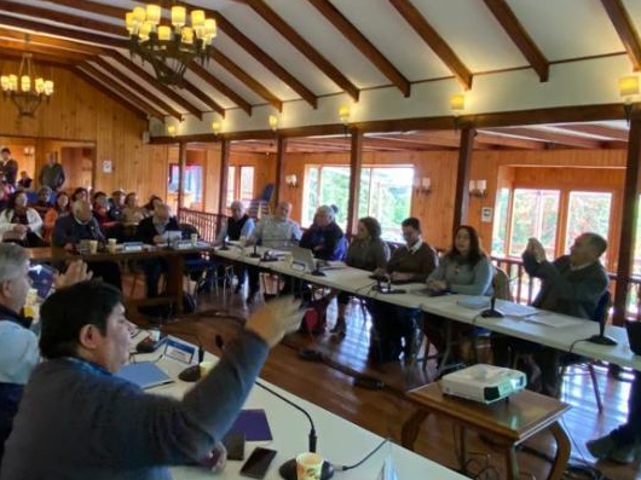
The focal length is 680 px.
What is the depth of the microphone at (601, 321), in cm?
351.2
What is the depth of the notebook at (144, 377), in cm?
240.6
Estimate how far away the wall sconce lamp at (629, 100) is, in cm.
548.0
